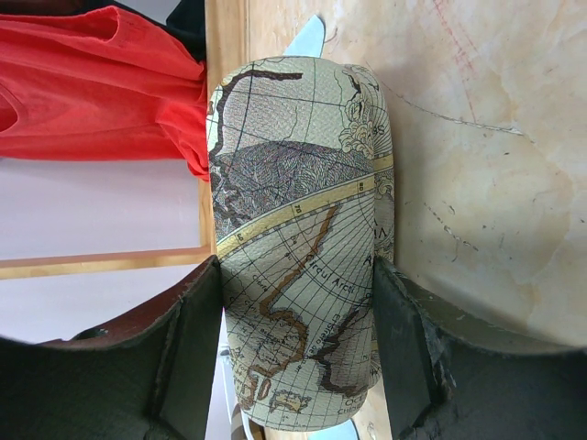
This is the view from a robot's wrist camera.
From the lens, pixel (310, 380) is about 0.139 m away.
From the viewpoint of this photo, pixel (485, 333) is 0.073 m away.
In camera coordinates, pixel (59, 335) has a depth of 0.616 m.
